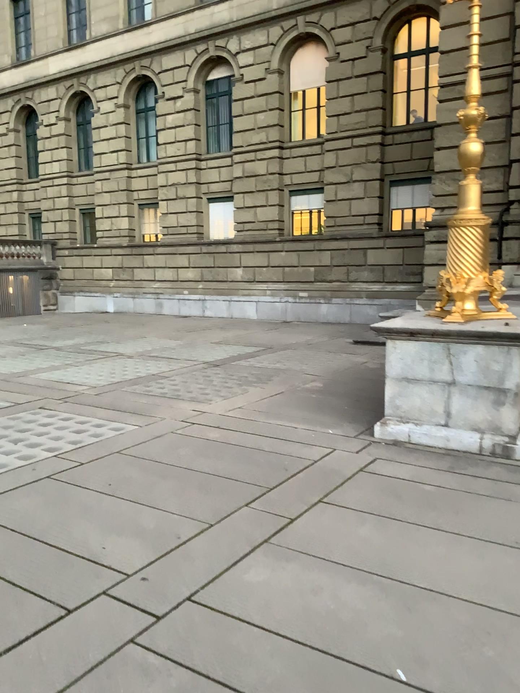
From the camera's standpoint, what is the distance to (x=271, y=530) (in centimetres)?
368

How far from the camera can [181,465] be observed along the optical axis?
4855 millimetres

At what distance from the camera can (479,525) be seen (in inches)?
146

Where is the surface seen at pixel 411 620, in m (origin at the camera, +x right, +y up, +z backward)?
(0.73, -1.34, -2.74)

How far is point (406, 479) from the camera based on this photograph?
452cm

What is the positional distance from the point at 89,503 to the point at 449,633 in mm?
2547

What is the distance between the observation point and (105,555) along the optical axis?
3369 mm

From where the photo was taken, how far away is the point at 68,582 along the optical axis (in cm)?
307

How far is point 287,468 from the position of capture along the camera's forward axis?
4.78 meters

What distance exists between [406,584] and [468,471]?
1.89m

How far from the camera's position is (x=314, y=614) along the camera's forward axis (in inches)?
110

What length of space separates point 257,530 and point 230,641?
112 centimetres

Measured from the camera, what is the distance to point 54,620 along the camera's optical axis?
2732mm

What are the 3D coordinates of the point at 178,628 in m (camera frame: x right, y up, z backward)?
(-0.37, -1.35, -2.68)

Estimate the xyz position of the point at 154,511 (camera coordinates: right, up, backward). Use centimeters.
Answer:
(-72, -119, -396)
